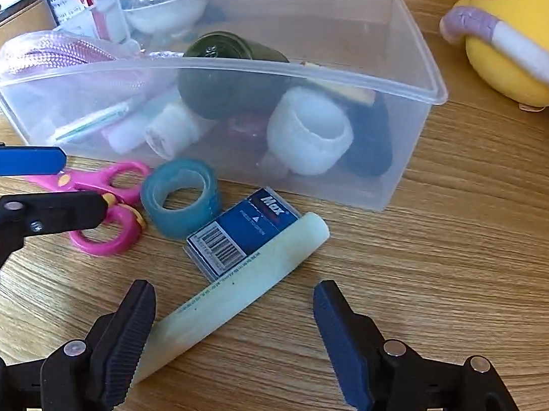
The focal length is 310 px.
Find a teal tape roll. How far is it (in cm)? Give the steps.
Position in the image: (178, 174)
Edges: (149, 217), (215, 174)
Size in the image = √((215 − 149)² + (217 − 174)²) = 79 px
Real size ≈ 3.8 cm
Depth = focal length × real size ÷ size in the image = 310 × 3.8 ÷ 79 = 14.9 cm
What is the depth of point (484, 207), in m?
0.14
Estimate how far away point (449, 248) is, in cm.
12.6
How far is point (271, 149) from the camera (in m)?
0.14
